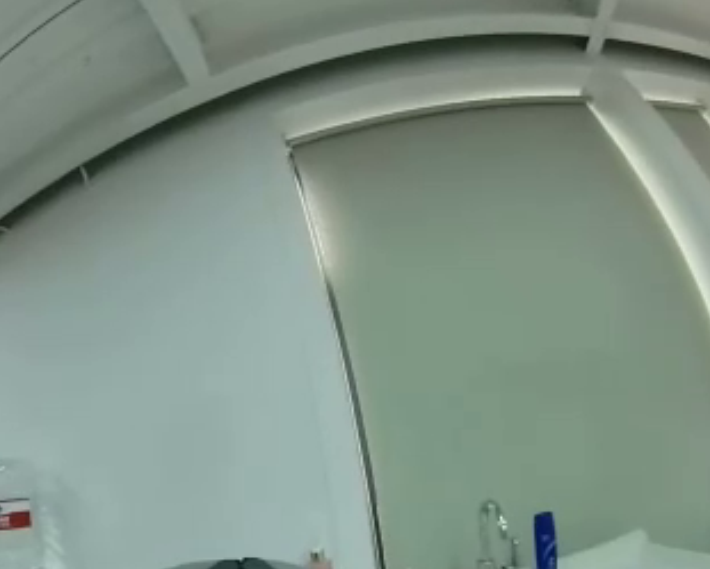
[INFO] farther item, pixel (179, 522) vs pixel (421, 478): pixel (421, 478)
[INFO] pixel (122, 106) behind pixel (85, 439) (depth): 556 mm
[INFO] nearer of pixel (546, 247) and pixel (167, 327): pixel (167, 327)
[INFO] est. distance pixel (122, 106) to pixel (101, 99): 115 mm
